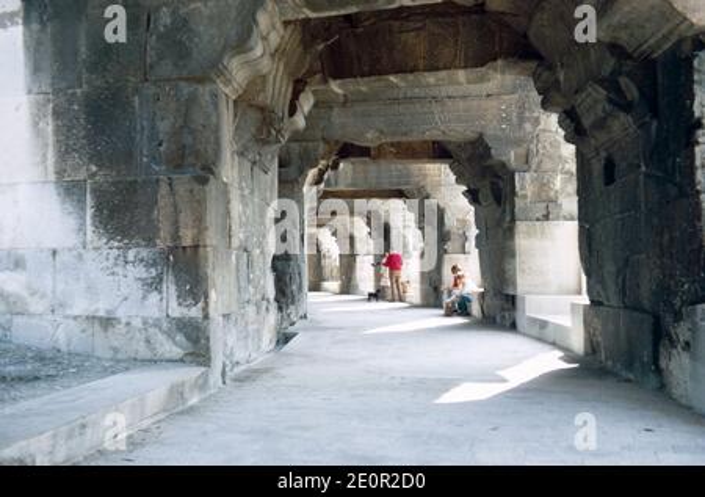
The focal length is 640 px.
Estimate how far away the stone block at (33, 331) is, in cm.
434.0
